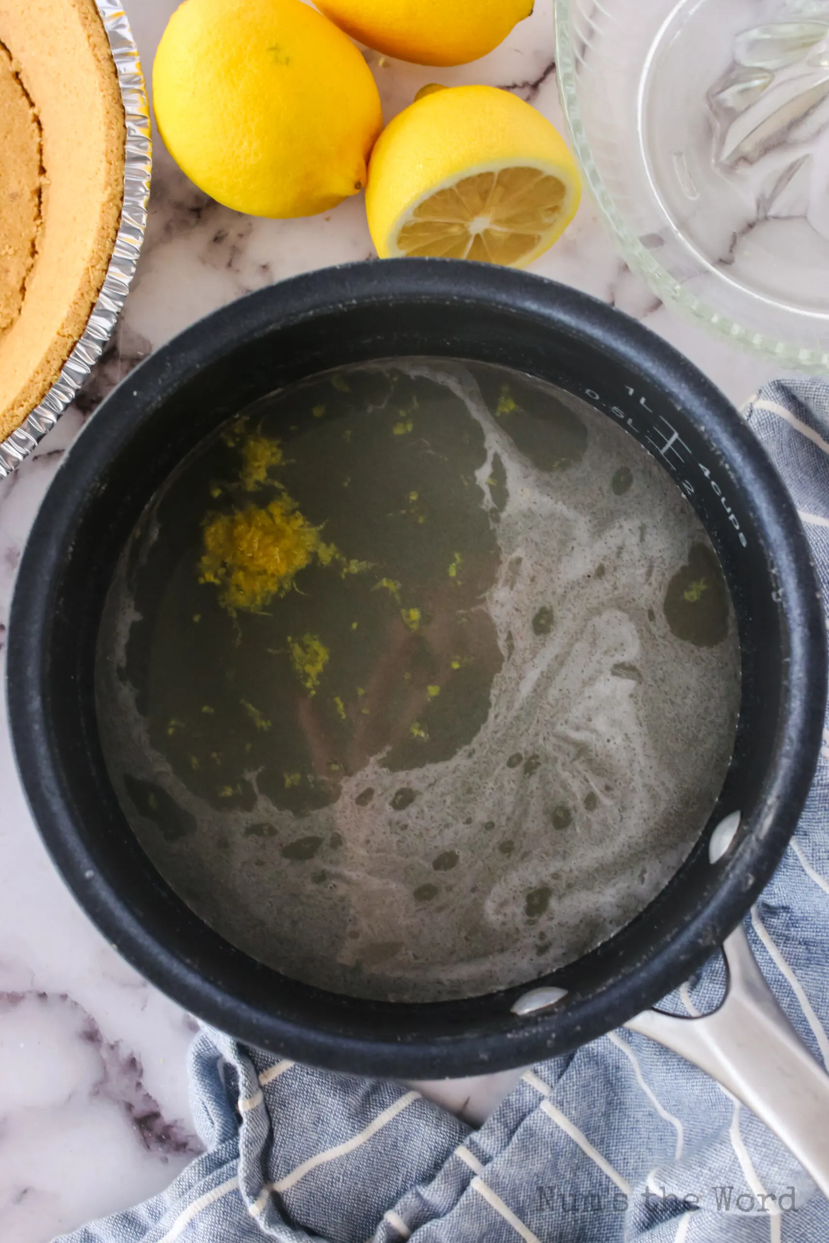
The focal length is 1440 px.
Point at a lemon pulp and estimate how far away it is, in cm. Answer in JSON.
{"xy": [486, 216], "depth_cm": 40.2}
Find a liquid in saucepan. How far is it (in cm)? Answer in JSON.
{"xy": [420, 678], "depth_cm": 40.1}
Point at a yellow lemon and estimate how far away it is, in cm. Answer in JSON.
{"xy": [470, 178], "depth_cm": 38.6}
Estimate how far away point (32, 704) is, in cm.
35.1
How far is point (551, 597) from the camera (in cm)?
40.2
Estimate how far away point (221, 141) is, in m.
0.384
